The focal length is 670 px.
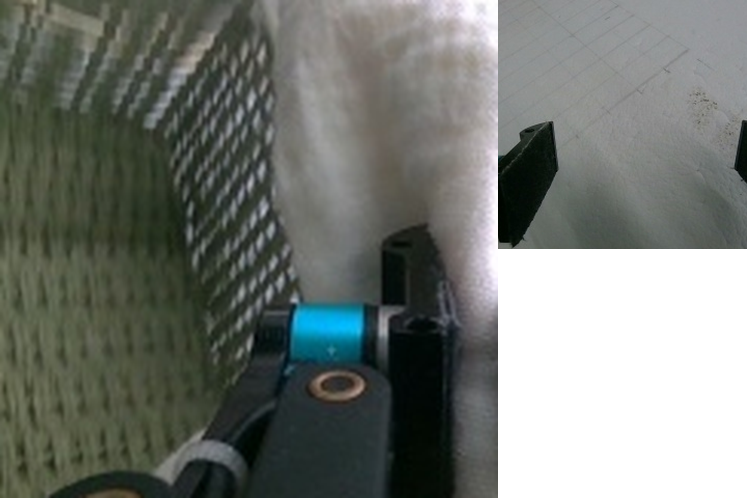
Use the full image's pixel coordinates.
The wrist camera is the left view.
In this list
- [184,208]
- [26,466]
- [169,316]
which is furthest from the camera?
[184,208]

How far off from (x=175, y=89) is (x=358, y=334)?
0.328 metres

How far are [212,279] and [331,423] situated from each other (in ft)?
0.947

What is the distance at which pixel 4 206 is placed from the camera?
340 millimetres

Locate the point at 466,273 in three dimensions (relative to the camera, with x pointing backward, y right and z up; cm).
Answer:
(-8.9, 3.0, -0.3)

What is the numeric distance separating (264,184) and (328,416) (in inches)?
10.09

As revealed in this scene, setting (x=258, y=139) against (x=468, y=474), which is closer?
(x=468, y=474)

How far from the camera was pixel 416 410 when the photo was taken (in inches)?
3.05

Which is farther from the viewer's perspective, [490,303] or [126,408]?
[126,408]

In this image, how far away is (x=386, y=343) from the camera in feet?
0.265

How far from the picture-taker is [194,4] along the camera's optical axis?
34.4 centimetres

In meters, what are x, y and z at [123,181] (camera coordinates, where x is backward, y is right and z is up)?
(-0.381, -0.064, 0.036)

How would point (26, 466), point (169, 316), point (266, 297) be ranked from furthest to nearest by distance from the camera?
1. point (169, 316)
2. point (266, 297)
3. point (26, 466)

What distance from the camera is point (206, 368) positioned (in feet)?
1.116

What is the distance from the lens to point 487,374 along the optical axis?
8.4cm

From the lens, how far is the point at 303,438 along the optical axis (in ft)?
0.205

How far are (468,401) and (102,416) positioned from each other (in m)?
0.245

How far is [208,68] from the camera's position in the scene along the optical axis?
374 millimetres

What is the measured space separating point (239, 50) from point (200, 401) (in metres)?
0.177

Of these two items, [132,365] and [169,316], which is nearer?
[132,365]

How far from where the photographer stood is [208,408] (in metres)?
0.329

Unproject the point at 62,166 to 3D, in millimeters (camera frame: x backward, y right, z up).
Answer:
(-369, -92, 42)
